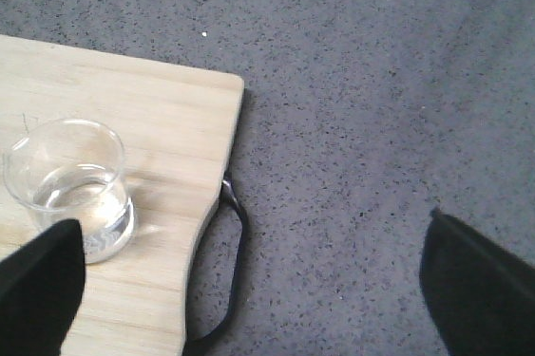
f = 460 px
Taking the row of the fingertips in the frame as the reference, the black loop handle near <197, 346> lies below it.
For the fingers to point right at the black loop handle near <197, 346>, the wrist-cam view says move down.
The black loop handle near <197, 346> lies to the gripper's left.
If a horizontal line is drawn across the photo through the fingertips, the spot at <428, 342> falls below it.
